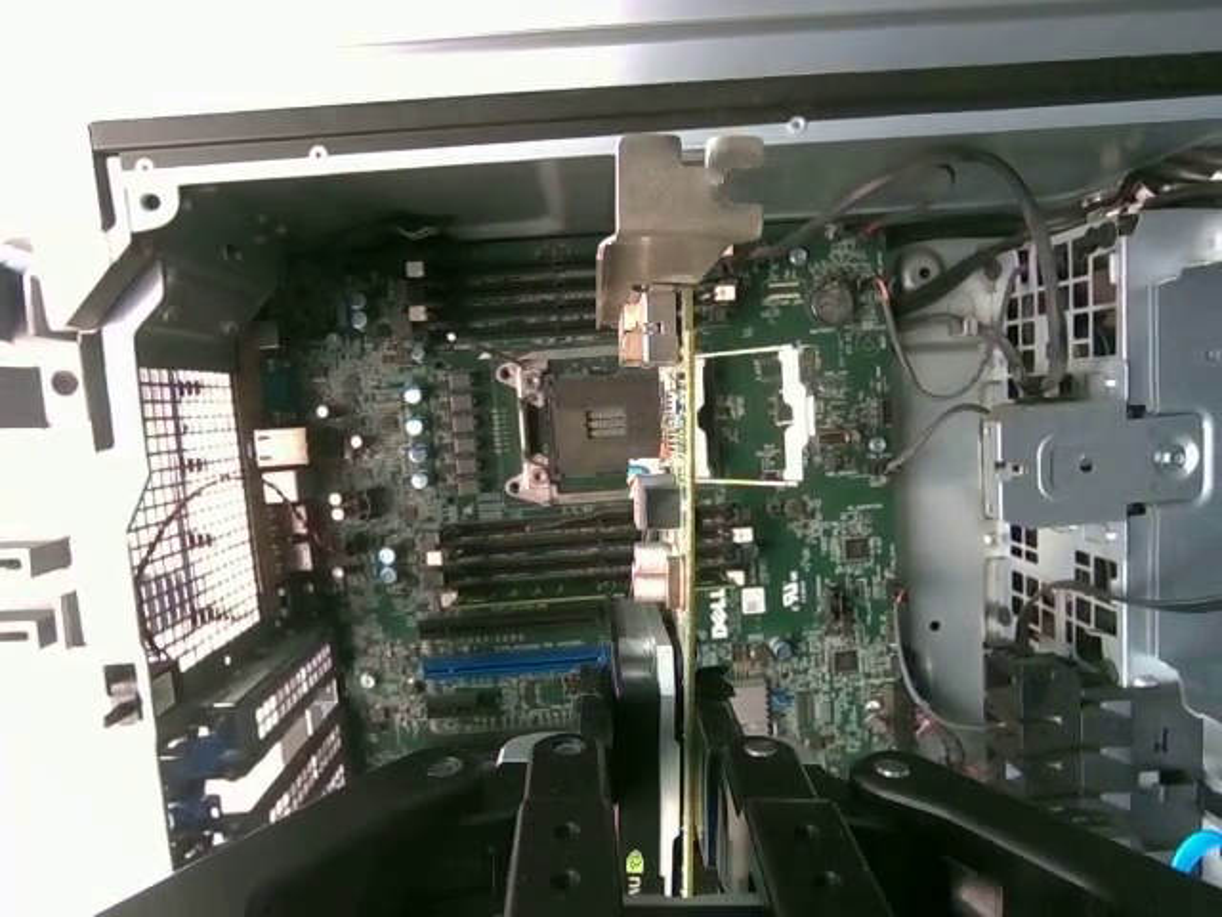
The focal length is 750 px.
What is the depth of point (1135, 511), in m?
0.30
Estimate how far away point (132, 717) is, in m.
0.23
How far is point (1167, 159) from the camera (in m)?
0.30
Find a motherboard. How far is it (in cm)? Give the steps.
Pixel: (482, 428)
Edges: (312, 503), (892, 503)
Apparent size = 892 - 312 = 580 px
Actual size ≈ 28.8 cm
Depth = focal length · actual size / apparent size = 750 · 28.8 / 580 = 37.2 cm
